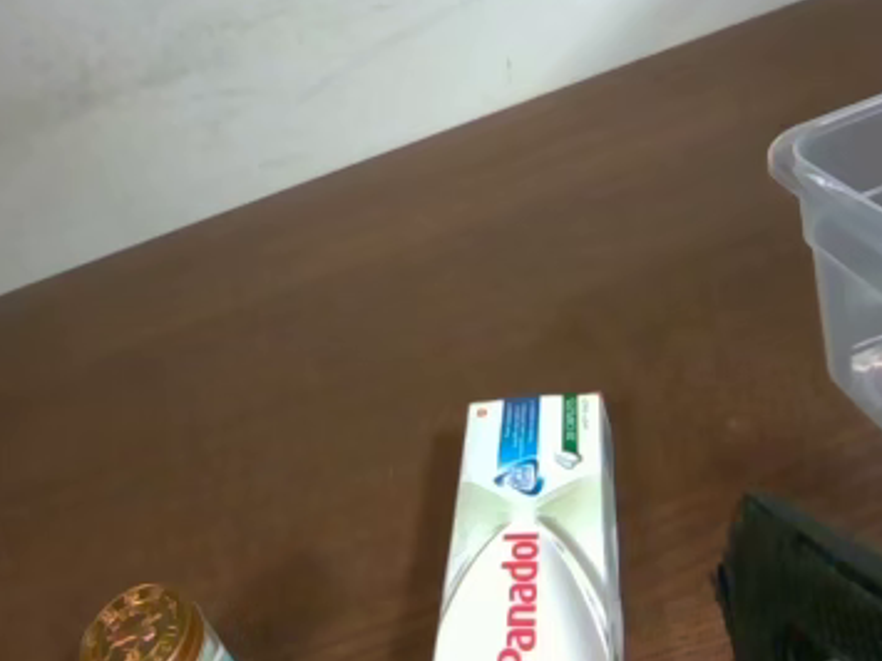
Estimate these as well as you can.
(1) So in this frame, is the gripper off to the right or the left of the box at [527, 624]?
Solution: left
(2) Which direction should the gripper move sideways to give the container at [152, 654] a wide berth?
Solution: right
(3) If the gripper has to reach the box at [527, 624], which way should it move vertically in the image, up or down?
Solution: down
